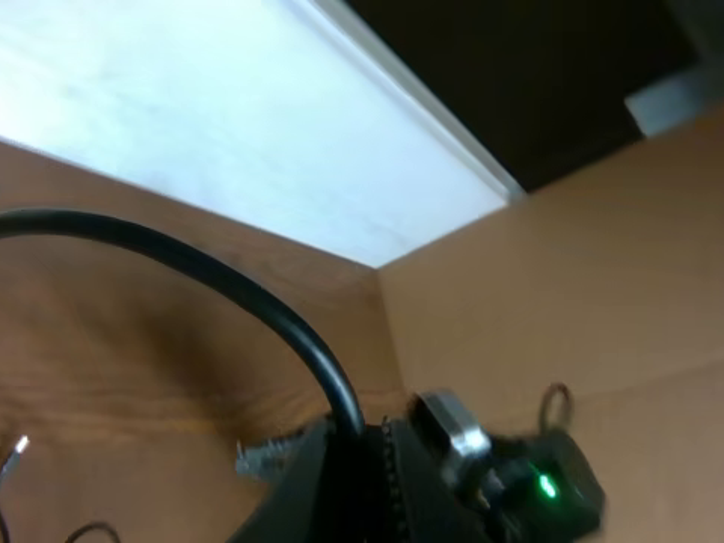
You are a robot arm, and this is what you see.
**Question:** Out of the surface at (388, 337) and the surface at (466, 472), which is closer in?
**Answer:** the surface at (466, 472)

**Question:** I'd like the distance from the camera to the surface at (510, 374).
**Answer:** 96.9cm

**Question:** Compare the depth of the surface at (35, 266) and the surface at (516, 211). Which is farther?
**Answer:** the surface at (516, 211)

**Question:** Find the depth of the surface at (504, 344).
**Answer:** 98.5cm

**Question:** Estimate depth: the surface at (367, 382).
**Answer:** 98.5cm

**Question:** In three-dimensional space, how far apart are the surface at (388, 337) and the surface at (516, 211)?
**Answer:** 39.4cm

